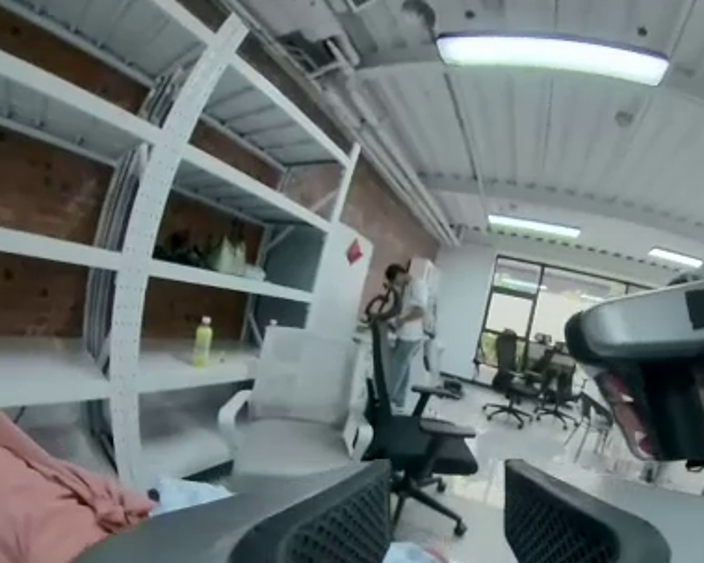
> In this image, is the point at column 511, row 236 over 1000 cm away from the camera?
No.
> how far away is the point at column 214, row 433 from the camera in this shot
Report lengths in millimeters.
~1421 mm.
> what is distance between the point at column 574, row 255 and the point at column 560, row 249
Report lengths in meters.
~0.295 m.
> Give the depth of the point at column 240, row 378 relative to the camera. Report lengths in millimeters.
~1360 mm.
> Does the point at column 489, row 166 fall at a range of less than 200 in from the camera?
Yes.
